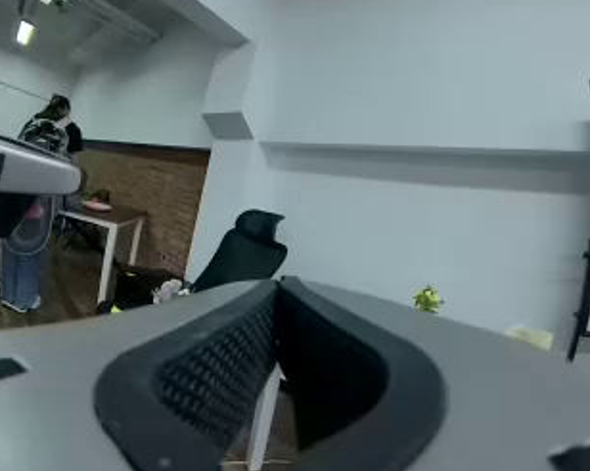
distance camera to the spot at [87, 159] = 3.6 metres
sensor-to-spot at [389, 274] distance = 1.5 metres
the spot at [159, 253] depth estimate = 2.5 metres
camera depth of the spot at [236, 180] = 1.8 metres
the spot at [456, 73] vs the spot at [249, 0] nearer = the spot at [456, 73]
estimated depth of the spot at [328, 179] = 1.6 metres
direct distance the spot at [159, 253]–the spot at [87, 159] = 2.5 metres
